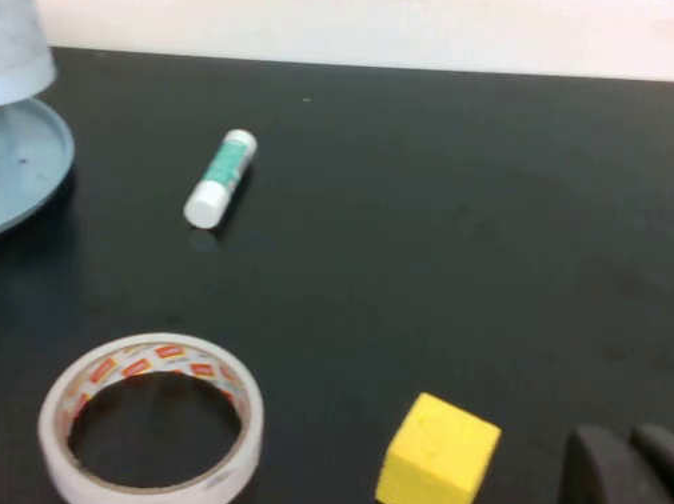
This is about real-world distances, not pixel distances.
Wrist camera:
1. Measure how far the point at x=291, y=502 and the point at x=554, y=247 are from each other.
about 9.3in
2. what depth is the point at x=417, y=59 at
about 25.3in
3. Estimate how far from the lens the point at x=136, y=238 is.
about 17.5in
